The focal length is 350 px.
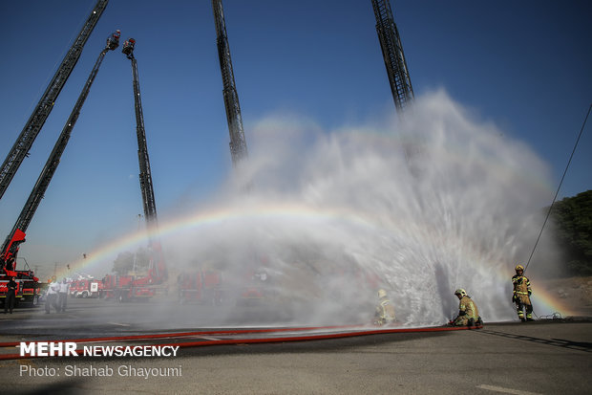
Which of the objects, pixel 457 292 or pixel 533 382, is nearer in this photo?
pixel 533 382

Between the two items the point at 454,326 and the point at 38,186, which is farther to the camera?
the point at 38,186

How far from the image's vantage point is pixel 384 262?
46.3 feet

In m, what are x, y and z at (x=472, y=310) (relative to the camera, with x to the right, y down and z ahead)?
(5.25, 3.36, 10.35)

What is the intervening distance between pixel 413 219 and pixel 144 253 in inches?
1204

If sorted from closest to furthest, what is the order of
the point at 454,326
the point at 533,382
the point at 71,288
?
1. the point at 533,382
2. the point at 454,326
3. the point at 71,288

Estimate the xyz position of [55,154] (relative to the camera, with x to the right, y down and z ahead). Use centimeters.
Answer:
(-2193, -392, 3170)

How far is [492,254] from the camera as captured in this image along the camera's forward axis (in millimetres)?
16422

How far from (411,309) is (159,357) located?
10.3 meters

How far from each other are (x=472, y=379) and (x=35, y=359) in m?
6.50

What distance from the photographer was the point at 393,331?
921cm

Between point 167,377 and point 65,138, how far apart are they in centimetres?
3570

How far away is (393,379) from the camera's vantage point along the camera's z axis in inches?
188

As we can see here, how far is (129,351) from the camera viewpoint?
6.14 m

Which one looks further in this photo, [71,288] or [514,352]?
[71,288]

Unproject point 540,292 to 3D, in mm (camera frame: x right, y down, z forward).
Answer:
(18709, 7221, 26516)

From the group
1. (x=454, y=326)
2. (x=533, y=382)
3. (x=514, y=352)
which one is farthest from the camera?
(x=454, y=326)

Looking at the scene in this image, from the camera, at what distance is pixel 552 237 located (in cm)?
3055

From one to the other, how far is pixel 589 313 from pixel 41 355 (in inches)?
876

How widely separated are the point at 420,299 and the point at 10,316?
1908 centimetres

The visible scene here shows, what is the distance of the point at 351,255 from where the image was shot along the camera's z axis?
15102 mm

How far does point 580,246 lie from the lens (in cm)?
2853

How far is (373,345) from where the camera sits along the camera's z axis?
724 cm
